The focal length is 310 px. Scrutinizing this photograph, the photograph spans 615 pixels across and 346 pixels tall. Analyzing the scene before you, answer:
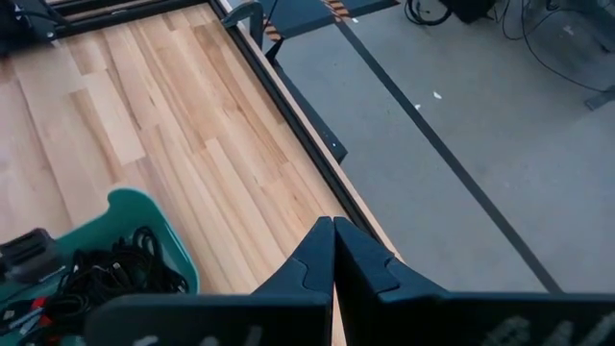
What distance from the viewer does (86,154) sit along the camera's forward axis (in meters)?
0.513

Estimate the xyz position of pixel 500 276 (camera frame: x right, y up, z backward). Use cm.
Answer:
(94.1, -49.3, -148.4)

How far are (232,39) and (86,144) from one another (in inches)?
13.88

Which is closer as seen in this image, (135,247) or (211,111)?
(135,247)

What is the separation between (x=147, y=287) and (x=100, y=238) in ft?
0.316

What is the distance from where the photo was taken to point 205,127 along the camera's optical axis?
0.574m

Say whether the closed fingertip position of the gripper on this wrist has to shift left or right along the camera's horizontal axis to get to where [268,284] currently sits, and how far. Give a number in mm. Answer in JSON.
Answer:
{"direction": "left", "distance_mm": 18}

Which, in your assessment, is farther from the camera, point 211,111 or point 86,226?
point 211,111

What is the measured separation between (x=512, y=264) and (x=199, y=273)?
161.2 cm

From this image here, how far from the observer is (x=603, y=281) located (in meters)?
1.575

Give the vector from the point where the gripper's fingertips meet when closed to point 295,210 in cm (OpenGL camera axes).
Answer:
(-2.7, -4.4, -43.0)

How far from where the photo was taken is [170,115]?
0.570 m

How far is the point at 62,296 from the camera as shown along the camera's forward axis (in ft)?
1.301

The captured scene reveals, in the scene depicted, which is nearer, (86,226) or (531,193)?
(86,226)

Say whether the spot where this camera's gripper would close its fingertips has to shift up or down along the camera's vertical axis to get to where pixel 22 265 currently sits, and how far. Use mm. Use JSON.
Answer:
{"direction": "down", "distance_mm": 56}

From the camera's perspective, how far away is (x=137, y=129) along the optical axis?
54.8 centimetres

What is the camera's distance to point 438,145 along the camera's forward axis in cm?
173.7

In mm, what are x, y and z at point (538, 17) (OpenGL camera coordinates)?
(1817, 1214, -2389)

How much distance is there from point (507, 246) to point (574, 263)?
0.377m

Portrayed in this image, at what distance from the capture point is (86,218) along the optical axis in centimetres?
47.4

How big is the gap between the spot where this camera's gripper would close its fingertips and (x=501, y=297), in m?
0.075

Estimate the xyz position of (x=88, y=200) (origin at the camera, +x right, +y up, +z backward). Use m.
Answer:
(-0.340, -0.042, -0.485)

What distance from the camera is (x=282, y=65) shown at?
69.61 inches

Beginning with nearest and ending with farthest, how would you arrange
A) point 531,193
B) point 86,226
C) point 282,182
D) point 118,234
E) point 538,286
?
point 86,226 → point 118,234 → point 282,182 → point 538,286 → point 531,193

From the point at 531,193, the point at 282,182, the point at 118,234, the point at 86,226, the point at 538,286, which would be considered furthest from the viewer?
the point at 531,193

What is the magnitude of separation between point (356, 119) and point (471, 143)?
27.16 inches

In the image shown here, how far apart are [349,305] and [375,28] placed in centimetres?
223.6
